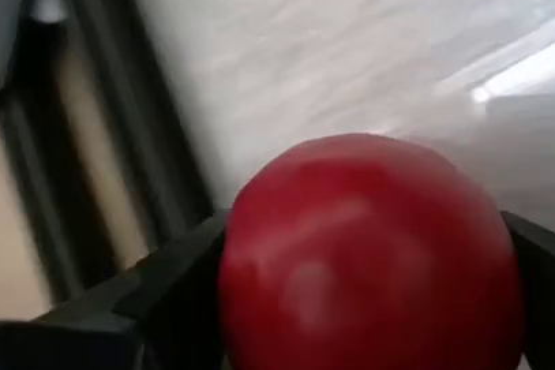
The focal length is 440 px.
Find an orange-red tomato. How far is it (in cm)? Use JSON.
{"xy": [371, 296], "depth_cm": 6.5}
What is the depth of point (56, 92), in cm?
18.0
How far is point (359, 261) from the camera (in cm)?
6.6
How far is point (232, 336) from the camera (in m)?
0.074
